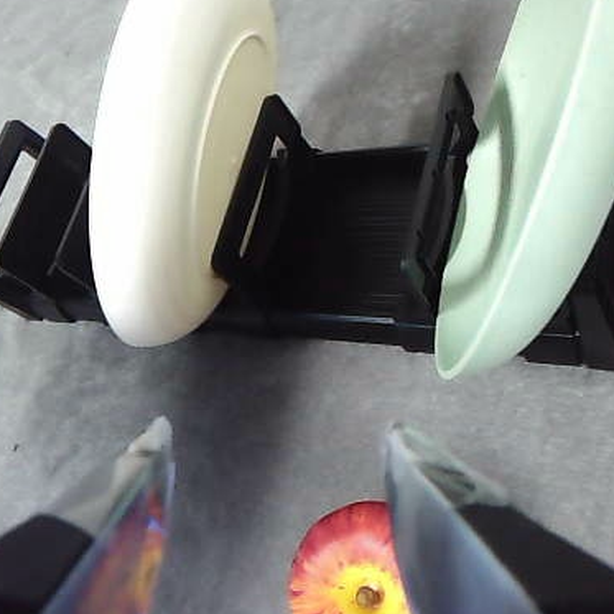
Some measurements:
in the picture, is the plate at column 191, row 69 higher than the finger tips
Yes
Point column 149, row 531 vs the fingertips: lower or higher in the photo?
Lower
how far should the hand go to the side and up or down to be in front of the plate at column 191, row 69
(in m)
0.033 metres left and 0.052 metres up
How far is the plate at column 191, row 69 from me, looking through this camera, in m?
About 0.287 metres
